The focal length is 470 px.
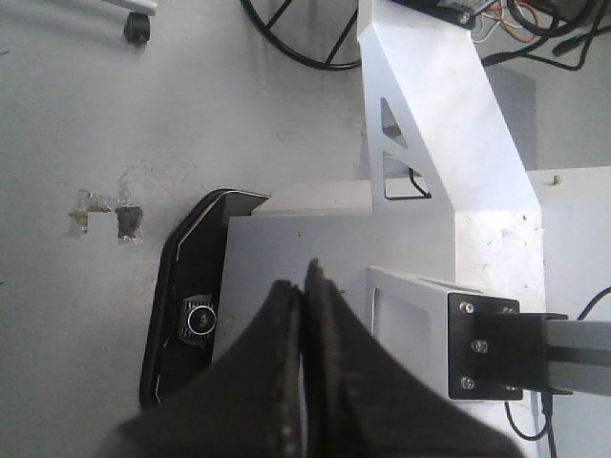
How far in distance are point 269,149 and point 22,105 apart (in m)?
0.527

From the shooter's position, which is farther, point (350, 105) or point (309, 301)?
point (350, 105)

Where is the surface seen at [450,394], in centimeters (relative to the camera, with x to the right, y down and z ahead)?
(9.8, 12.8, 32.2)

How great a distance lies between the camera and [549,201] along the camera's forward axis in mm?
544

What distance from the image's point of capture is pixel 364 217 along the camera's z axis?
1.940 feet

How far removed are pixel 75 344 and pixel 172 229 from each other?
0.284m

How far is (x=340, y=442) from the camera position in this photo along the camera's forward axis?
2.51 inches

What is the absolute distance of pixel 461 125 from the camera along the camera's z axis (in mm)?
451

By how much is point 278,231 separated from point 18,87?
2.042 ft

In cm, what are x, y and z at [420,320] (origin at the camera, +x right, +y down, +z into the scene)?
(11.1, 10.9, 45.5)

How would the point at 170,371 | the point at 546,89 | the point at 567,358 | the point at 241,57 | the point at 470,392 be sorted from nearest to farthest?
1. the point at 567,358
2. the point at 470,392
3. the point at 170,371
4. the point at 241,57
5. the point at 546,89

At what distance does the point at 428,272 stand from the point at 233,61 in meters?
0.861

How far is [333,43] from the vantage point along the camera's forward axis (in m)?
1.329

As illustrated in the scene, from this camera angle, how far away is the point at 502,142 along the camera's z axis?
477mm

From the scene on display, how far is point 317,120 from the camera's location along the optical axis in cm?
124.8

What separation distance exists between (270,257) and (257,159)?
1.485 feet

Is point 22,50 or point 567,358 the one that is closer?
point 567,358

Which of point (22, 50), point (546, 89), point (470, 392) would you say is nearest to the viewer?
point (470, 392)

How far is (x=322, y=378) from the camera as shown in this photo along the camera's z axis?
3.18 inches

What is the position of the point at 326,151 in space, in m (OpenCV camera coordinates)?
(0.052, -0.150, 1.241)

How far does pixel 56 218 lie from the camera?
0.918m

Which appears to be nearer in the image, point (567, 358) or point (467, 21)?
point (567, 358)

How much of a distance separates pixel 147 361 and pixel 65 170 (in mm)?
411
